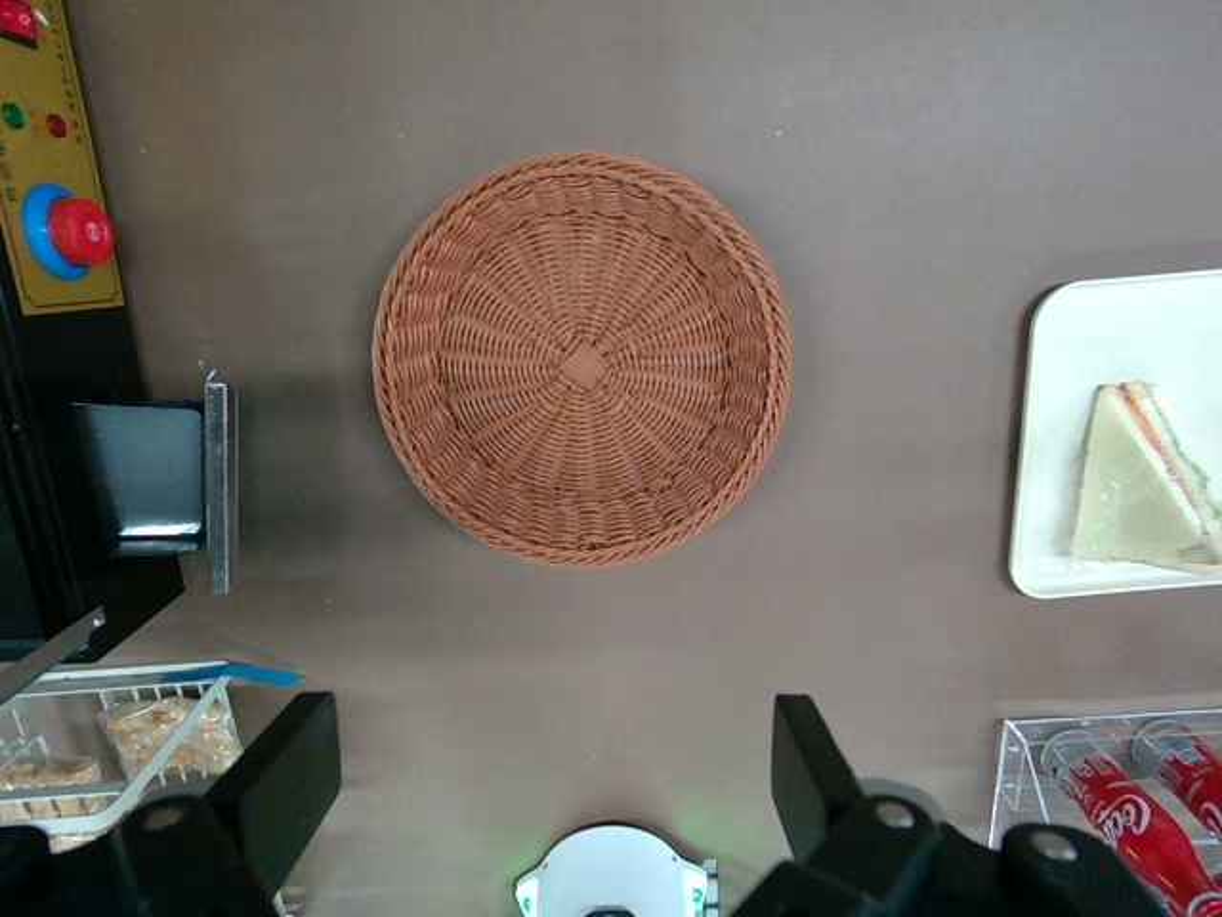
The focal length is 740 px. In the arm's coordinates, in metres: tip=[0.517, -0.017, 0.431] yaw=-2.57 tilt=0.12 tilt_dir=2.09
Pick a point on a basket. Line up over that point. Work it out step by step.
Basket: at (583, 360)
Spot straight below the gripper: (599, 381)
Gap right in the image ≈ -0.011 m
Gap up in the image ≈ 0.016 m
Image right, in the arm's axes = (cos(yaw), sin(yaw)) = (cos(-2.57), sin(-2.57)) = (-0.841, -0.541)
Image up, in the arm's axes = (-sin(yaw), cos(yaw)) = (0.541, -0.841)
Move = gap right × image right + gap up × image up = -0.011 × (-0.841, -0.541) + 0.016 × (0.541, -0.841) = (0.018, -0.008) m
New position = tip + move = (0.517, -0.017) + (0.018, -0.008) = (0.535, -0.025) m
Length of the move = √(0.018² + (-0.008)²) = 0.01970 m
Lined up before the move (within 0.02 m)? 0.01970 < 0.02, so yes
